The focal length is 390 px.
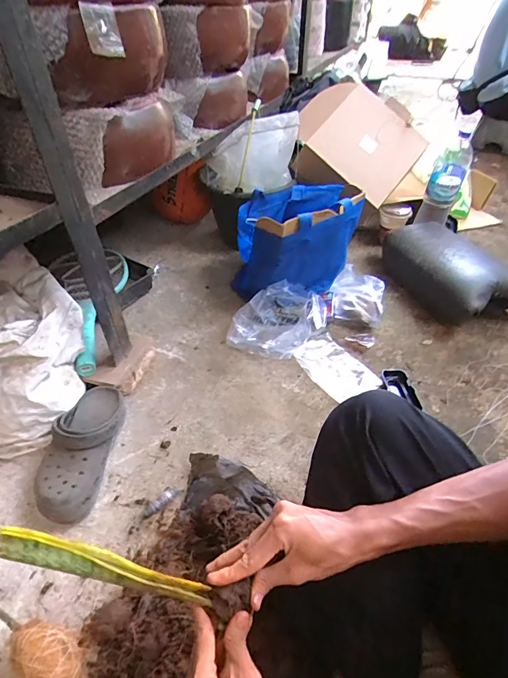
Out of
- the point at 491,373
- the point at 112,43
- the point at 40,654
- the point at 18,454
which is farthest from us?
the point at 491,373

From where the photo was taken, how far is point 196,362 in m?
0.863

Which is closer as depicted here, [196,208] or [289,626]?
[289,626]

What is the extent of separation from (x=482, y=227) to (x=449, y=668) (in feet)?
4.181

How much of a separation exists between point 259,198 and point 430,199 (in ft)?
1.670

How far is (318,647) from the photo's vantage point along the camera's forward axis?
0.453 meters

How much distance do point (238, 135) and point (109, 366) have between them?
2.091 ft

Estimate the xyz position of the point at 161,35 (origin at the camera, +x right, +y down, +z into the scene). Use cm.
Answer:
(-17.6, -57.9, 75.1)

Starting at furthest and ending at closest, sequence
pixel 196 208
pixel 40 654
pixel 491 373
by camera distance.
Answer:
pixel 196 208
pixel 491 373
pixel 40 654

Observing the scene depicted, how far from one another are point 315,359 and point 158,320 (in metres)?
0.393

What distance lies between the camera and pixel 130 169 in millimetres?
717

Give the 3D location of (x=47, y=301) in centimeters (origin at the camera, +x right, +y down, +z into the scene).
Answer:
(-35.9, -6.6, 68.2)

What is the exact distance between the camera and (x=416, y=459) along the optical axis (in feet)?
1.430

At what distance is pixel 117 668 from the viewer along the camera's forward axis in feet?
1.574

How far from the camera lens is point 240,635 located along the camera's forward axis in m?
0.347

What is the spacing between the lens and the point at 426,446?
44.3 centimetres

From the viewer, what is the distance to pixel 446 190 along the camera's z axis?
107.8 cm

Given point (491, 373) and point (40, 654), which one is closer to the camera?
point (40, 654)

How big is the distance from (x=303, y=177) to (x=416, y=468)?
0.964 metres

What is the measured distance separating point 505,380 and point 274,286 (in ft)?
1.750

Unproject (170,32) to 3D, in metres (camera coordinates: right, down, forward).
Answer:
(-0.175, -0.639, 0.822)

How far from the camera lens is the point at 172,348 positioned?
2.907 feet

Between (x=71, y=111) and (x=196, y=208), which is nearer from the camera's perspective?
(x=71, y=111)
